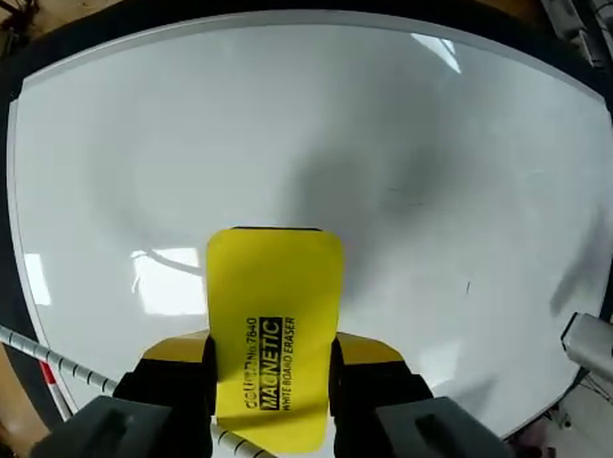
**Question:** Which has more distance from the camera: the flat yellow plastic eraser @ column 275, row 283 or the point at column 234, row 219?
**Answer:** the point at column 234, row 219

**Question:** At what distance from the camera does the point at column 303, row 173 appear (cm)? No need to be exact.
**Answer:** approx. 20 cm

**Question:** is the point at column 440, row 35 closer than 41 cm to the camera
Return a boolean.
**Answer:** true

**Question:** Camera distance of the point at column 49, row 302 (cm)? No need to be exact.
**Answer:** approx. 19 cm

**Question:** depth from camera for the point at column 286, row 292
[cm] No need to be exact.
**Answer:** approx. 9 cm

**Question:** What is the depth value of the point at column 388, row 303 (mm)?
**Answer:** approx. 219 mm

